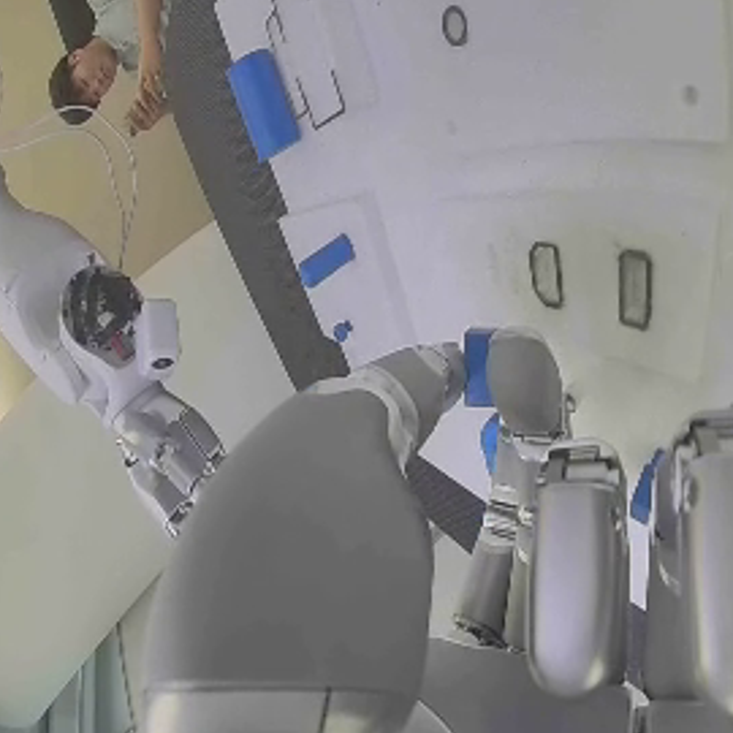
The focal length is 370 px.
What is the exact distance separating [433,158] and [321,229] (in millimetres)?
124

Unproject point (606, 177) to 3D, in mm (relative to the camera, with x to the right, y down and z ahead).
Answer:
(73, -51, 97)

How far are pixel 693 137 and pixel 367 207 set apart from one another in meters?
0.175

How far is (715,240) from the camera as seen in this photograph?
74mm

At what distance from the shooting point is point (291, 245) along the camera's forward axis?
330 millimetres

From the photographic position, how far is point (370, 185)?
21.6cm

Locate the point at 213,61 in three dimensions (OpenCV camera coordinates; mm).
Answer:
(-168, -257, 336)

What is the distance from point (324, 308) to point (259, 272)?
25.4 cm

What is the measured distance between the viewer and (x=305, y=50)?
0.580ft

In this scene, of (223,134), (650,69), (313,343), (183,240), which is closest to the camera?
(650,69)

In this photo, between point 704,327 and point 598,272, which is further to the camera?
point 598,272

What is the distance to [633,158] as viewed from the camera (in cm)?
8.7

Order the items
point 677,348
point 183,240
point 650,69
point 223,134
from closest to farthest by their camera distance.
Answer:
point 650,69 → point 677,348 → point 223,134 → point 183,240

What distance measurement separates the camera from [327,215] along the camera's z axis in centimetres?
25.4

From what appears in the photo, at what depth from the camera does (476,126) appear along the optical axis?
12.9 cm

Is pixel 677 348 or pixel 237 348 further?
pixel 237 348

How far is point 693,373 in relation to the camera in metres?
0.093

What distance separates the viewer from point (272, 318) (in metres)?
0.617

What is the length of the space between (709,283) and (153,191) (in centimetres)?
131.4

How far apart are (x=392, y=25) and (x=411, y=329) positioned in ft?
0.491

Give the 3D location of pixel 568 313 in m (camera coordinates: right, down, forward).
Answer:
(0.079, -0.019, 0.132)

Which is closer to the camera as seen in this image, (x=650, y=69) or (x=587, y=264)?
(x=650, y=69)

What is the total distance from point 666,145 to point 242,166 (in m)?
0.416
